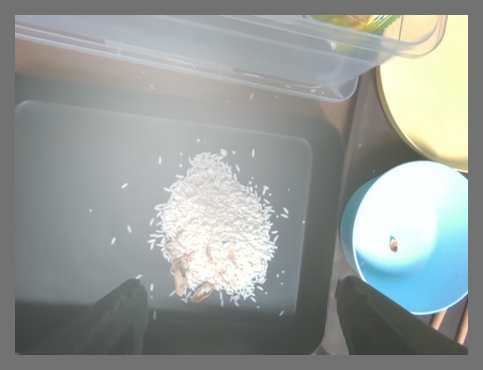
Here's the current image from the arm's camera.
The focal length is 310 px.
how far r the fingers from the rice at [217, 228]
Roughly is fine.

I'd put it at 6 inches.

